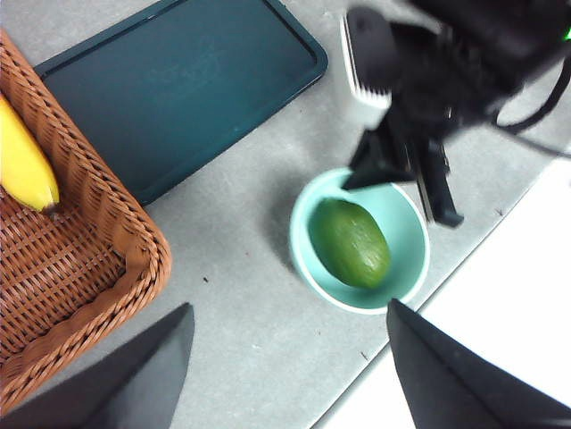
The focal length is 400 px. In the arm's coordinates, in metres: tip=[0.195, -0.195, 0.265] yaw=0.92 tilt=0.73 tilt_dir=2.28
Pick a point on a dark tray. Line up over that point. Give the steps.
Dark tray: pixel (178, 89)
Spot straight below the gripper: (244, 347)
Gap right in the picture ≈ -0.073 m
Gap up in the picture ≈ 0.242 m
Picture right, in the arm's axes = (cos(yaw), sin(yaw)) = (cos(0.92), sin(0.92)) = (0.606, 0.796)
Picture up, in the arm's axes = (-sin(yaw), cos(yaw)) = (-0.796, 0.606)
Move = gap right × picture right + gap up × picture up = -0.073 × (0.606, 0.796) + 0.242 × (-0.796, 0.606) = (-0.237, 0.089) m
Target = tip + move = (0.195, -0.195) + (-0.237, 0.089) = (-0.042, -0.106) m
Distance to move = √((-0.237)² + 0.089²) = 0.253 m
Lined up already (within 0.02 m)? 0.253 ≥ 0.02, so no
